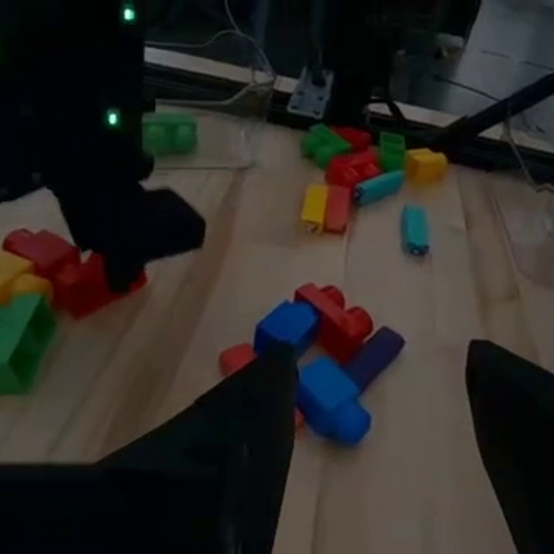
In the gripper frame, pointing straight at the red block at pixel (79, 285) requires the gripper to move down.
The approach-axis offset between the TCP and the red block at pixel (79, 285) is 25.1 cm.
